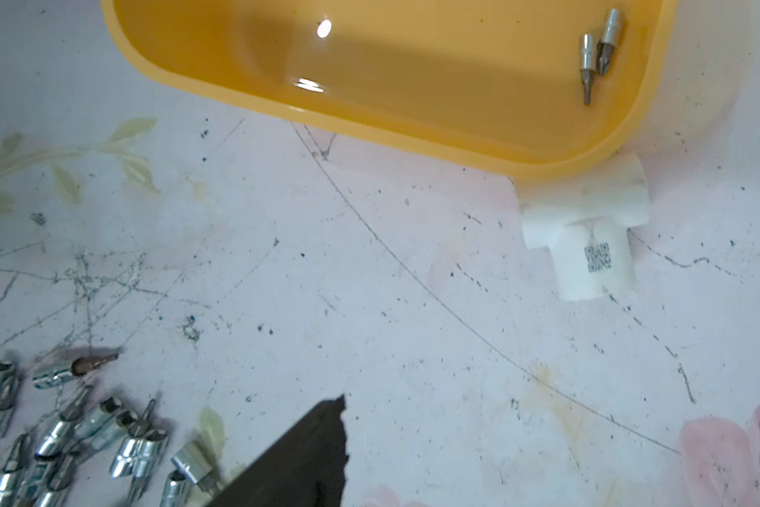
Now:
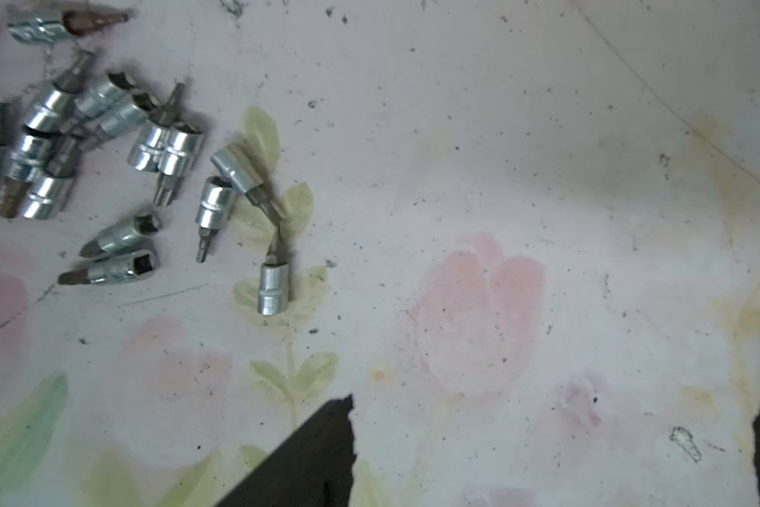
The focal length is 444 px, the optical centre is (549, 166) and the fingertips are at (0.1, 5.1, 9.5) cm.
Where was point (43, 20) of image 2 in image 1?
[58, 370]
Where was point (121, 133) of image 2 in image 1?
[106, 446]
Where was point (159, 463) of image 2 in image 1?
out of view
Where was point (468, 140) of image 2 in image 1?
[365, 410]
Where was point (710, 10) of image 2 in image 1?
[530, 285]
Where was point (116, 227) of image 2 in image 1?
out of view
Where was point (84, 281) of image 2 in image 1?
out of view
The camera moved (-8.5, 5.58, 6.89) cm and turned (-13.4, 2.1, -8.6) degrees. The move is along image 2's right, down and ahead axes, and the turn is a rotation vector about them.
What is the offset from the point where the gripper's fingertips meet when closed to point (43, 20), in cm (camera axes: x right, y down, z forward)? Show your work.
Same point in image 1: (58, 370)
Lens distortion: small, but non-square pixels can throw off triangulation
Depth by eye ≈ 16.6 cm
Right of the camera ≈ -19.0 cm
Down from the camera ≈ -5.1 cm
Offset = (right, down, depth) - fingertips = (-19.0, -5.1, 16.6) - (0.1, 5.1, 9.5) = (-19.1, -10.2, 7.1) cm
Would closing now pinch that exact spot? no
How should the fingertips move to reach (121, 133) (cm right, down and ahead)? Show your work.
Same point in image 1: (106, 446)
Lens distortion: small, but non-square pixels can throw off triangulation
Depth by eye ≈ 17.2 cm
Right of the camera = (x - centre x) × depth / focal length = (121 - 549) × 17.2 / 444 = -16.6 cm
Down from the camera = (y - centre y) × depth / focal length = (133 - 166) × 17.2 / 444 = -1.3 cm
Offset = (right, down, depth) - fingertips = (-16.6, -1.3, 17.2) - (0.1, 5.1, 9.5) = (-16.7, -6.4, 7.7) cm
Would closing now pinch that exact spot? no
